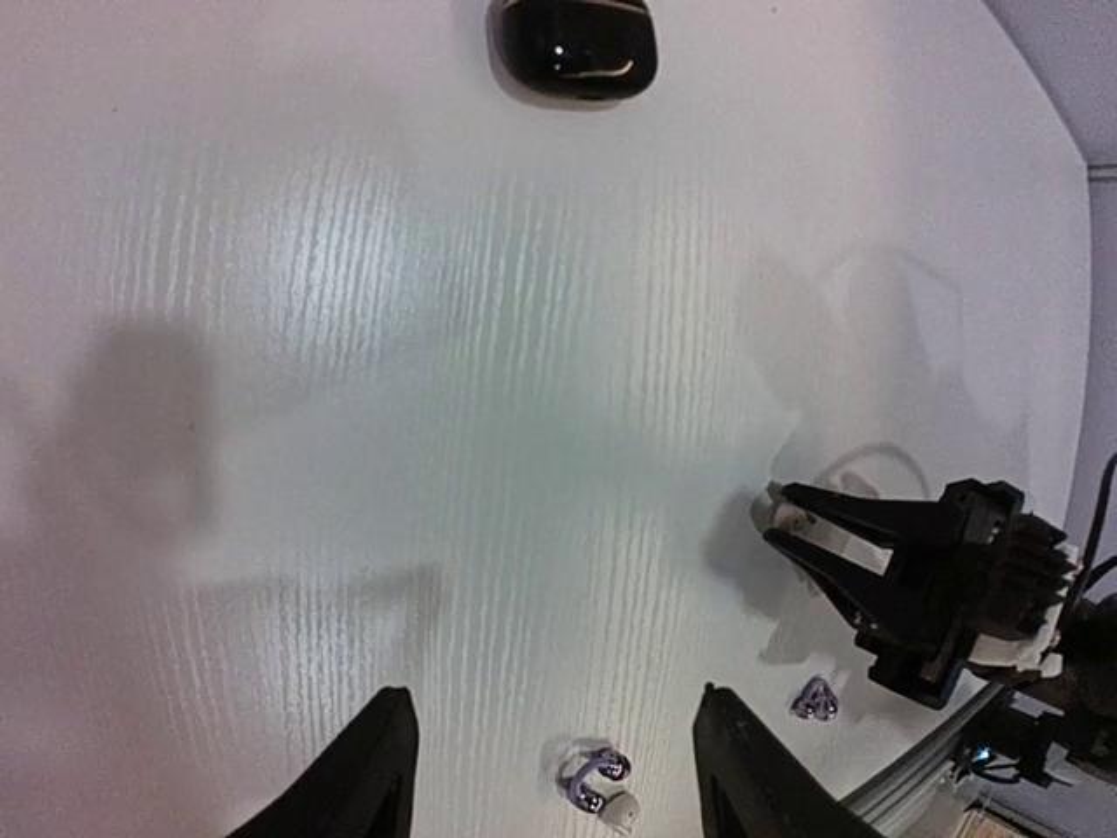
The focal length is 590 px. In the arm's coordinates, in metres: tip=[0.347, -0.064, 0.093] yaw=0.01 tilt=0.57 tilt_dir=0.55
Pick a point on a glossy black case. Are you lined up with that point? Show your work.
Glossy black case: at (564, 48)
Going straight down, the gripper lands at: (404, 541)
Error right in the picture ≈ 0.046 m
Error up in the picture ≈ 0.151 m
Picture right, in the arm's axes = (cos(yaw), sin(yaw)) = (cos(0.01), sin(0.01)) = (1.000, 0.010)
Picture up, in the arm's axes = (-sin(yaw), cos(yaw)) = (-0.010, 1.000)
Move = error right × picture right + error up × picture up = 0.046 × (1.000, 0.010) + 0.151 × (-0.010, 1.000) = (0.044, 0.151) m
Target = tip + move = (0.347, -0.064) + (0.044, 0.151) = (0.391, 0.087) m
Distance to move = √(0.044² + 0.151²) = 0.157 m
Lined up (within 0.02 m)? 0.157 ≥ 0.02, so no
